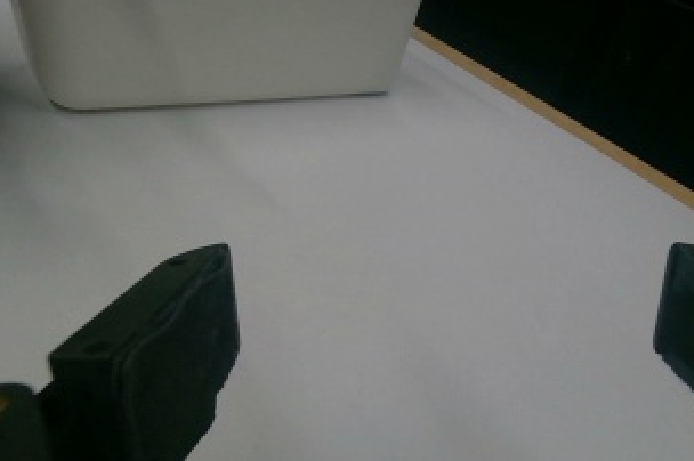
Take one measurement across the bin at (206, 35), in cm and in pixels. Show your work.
Actual size ≈ 26.2 cm
Edges: (21, 36), (409, 36)
Size in pixels = 409 − 21 = 388 px
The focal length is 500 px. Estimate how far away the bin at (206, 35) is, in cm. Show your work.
Distance from the camera = focal length × actual size ÷ size in pixels = 500 × 26.2 ÷ 388 = 33.8 cm
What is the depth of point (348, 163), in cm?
34.0
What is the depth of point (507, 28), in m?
1.579
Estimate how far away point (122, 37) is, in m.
0.284
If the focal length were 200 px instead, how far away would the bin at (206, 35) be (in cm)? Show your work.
Distance from the camera = focal length × actual size ÷ size in pixels = 200 × 26.2 ÷ 388 = 13.5 cm
